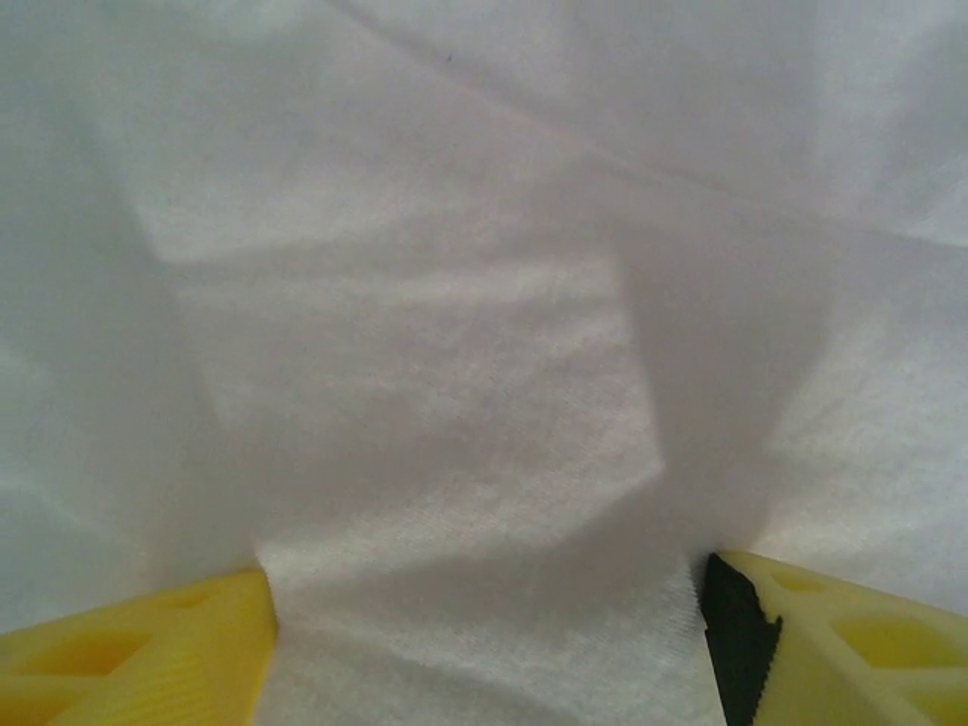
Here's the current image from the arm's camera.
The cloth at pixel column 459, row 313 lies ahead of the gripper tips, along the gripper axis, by 0.014 m.
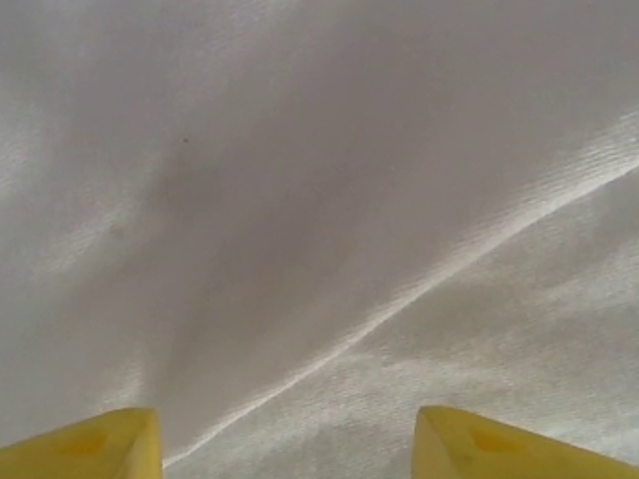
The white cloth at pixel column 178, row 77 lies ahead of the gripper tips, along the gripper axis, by 0.036 m.
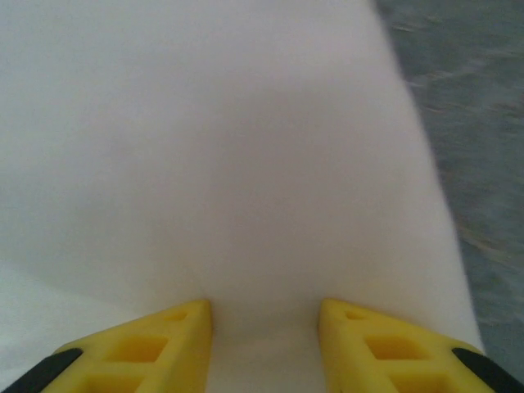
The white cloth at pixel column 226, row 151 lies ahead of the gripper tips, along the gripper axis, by 0.029 m.
